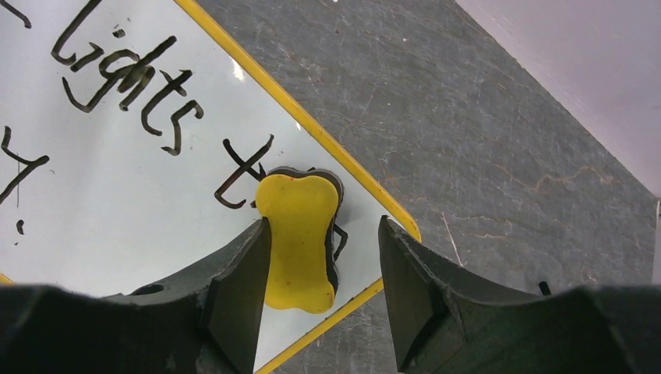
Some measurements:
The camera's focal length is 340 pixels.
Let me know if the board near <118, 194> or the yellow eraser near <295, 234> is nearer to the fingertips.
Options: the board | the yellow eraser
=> the yellow eraser
